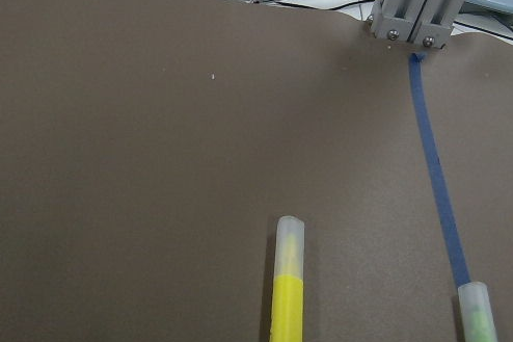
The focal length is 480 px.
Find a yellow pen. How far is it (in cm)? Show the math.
Location: (286, 340)
Edges: (272, 297), (303, 298)
Apparent span = sqrt((303 - 272)**2 + (298 - 297)**2) = 31 px
Real span ~ 1.5 cm
Distance from the camera = focal length * real span / apparent span = 480 * 1.5 / 31 = 23.2 cm
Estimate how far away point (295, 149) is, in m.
0.322
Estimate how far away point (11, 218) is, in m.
0.252
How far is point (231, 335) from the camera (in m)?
0.230
